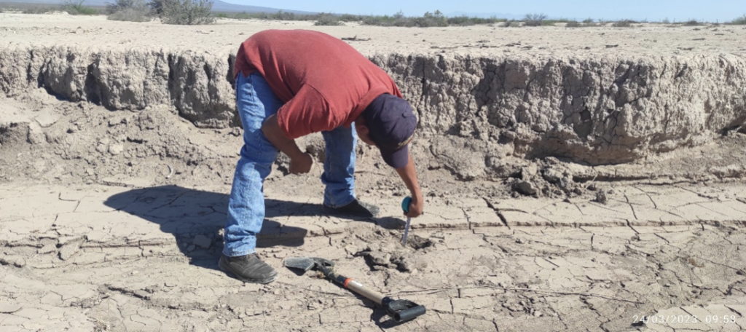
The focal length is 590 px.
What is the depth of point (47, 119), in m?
4.434
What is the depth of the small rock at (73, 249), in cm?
318.8
